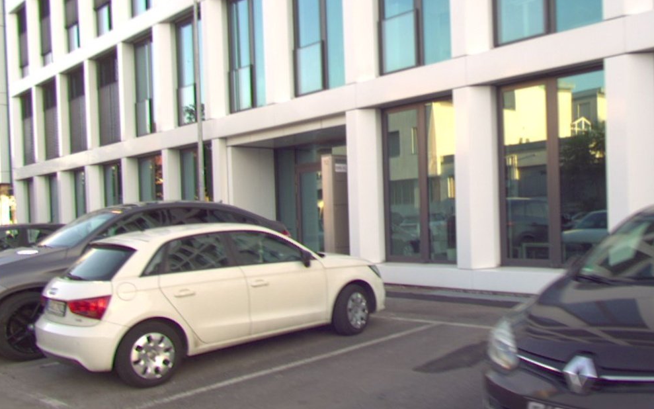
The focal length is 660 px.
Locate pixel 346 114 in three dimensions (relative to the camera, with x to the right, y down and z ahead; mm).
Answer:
(398, -1713, 13028)

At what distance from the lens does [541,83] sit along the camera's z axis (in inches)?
388

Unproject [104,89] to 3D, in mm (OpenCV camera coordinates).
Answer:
(-7198, -3643, 22511)

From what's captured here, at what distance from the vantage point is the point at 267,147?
17.2 m

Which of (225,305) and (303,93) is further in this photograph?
(303,93)

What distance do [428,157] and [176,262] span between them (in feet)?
20.1

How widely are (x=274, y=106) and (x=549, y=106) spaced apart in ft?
21.8

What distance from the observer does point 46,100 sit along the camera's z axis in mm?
27251

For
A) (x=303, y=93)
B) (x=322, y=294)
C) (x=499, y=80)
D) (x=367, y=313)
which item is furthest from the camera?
(x=303, y=93)

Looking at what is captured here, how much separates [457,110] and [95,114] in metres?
15.8

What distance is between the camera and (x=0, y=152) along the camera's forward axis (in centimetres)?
3094

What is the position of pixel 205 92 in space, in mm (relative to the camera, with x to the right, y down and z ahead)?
(-2960, -2707, 16893)

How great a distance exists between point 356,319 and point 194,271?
6.79 feet

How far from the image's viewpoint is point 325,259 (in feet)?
25.1

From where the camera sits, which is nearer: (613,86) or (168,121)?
(613,86)

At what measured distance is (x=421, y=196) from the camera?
464 inches

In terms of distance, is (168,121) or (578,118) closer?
(168,121)

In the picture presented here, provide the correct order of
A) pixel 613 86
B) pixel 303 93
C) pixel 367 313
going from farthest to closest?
pixel 303 93
pixel 613 86
pixel 367 313

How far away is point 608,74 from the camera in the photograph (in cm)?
860

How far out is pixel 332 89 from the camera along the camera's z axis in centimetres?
1353

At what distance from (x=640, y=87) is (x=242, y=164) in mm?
10416

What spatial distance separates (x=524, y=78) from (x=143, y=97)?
14201mm

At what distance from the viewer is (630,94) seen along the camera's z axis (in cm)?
842
